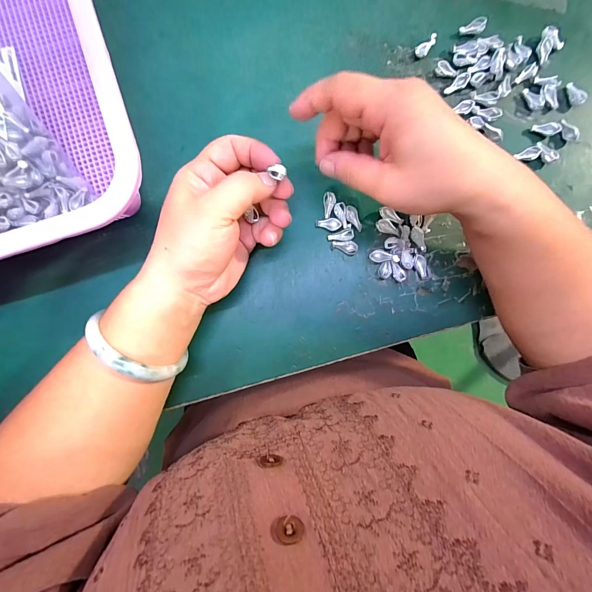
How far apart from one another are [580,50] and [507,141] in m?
0.105

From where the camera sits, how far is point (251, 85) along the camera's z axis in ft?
0.901

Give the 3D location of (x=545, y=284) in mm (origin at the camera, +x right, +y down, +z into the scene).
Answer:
(158, -7, 205)

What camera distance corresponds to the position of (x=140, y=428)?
0.225 metres

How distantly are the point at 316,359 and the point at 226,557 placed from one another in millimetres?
146

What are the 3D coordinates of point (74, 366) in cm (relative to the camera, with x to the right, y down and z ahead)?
(-13.8, 4.4, 20.2)

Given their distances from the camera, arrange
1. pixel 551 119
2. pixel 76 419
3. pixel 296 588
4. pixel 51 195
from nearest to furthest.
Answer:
pixel 296 588 < pixel 76 419 < pixel 51 195 < pixel 551 119

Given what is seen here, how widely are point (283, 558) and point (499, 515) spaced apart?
9.9cm

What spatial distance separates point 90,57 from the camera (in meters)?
0.189

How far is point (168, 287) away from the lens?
19.8 cm

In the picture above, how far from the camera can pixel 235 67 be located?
0.275m

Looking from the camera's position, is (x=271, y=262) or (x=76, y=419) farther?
(x=271, y=262)

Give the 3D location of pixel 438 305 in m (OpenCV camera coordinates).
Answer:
(0.118, 0.008, 0.269)

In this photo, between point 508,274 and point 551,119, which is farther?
point 551,119

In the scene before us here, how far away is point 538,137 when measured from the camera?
0.276 metres

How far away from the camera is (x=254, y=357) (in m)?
0.264

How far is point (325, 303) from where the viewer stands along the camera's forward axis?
268 millimetres

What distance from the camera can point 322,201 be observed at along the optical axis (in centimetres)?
27.0

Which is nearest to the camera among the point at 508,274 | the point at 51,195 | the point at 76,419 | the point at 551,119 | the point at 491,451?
the point at 491,451

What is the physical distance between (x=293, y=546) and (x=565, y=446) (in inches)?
5.89

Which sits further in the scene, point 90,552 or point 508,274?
point 508,274

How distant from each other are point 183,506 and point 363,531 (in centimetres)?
9.3

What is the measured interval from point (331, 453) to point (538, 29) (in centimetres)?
37.9
